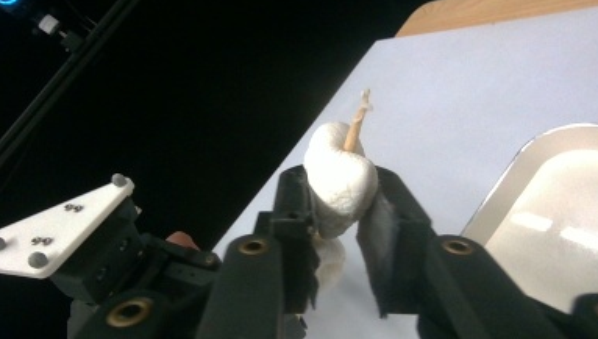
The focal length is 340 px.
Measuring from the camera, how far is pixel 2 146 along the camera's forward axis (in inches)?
32.68

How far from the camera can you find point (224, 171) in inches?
40.27

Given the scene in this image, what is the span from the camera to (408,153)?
0.331 m

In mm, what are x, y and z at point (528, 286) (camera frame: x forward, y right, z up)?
(192, 133, -68)

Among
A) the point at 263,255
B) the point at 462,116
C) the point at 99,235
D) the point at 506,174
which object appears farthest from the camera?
the point at 462,116

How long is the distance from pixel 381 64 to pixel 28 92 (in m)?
0.865

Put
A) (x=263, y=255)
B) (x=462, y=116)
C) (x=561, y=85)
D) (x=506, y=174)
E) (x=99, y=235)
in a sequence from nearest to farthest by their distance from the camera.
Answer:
(x=263, y=255), (x=99, y=235), (x=506, y=174), (x=561, y=85), (x=462, y=116)

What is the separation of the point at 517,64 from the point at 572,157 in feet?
0.394

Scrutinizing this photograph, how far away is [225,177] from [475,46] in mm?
802

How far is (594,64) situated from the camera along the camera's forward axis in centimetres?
24.7

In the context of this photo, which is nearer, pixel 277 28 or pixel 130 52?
pixel 130 52

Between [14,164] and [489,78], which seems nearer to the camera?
[489,78]

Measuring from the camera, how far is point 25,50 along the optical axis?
82.7cm

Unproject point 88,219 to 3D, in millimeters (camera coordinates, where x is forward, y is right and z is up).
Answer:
(165, -103, -24)

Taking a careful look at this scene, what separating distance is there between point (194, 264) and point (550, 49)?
327mm

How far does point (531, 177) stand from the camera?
0.226m

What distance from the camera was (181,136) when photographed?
95.5cm

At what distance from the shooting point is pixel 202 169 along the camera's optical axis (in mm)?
996

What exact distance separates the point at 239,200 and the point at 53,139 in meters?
0.513

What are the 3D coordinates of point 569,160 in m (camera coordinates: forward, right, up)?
(0.217, 0.175, 0.006)

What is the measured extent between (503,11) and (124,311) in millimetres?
469

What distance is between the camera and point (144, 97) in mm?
905

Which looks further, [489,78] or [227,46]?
[227,46]
